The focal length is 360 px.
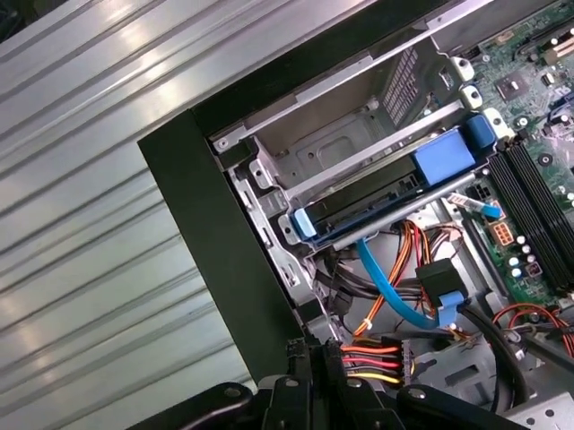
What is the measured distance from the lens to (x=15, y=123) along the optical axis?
40.2 centimetres

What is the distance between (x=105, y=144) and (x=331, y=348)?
0.357m

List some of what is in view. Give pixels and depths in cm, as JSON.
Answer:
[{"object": "disk", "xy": [363, 204], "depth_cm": 20.0}]

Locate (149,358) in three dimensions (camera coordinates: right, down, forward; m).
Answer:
(-0.148, 0.150, 0.380)

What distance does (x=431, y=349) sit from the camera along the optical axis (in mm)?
335

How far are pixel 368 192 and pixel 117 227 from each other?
29.8 centimetres

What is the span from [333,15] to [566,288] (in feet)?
1.112

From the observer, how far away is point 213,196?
190mm

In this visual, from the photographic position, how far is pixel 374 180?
0.200 metres

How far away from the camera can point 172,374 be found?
37.6cm

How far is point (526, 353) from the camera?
0.918 ft

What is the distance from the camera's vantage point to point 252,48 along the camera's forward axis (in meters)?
0.372

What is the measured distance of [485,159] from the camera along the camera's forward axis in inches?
7.79

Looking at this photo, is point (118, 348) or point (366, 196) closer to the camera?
point (366, 196)

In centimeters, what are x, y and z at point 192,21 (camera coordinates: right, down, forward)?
(-10.2, -21.4, 38.0)

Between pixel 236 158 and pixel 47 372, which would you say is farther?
pixel 47 372

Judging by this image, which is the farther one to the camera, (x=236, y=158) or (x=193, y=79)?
(x=193, y=79)

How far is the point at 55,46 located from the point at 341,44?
0.375 meters
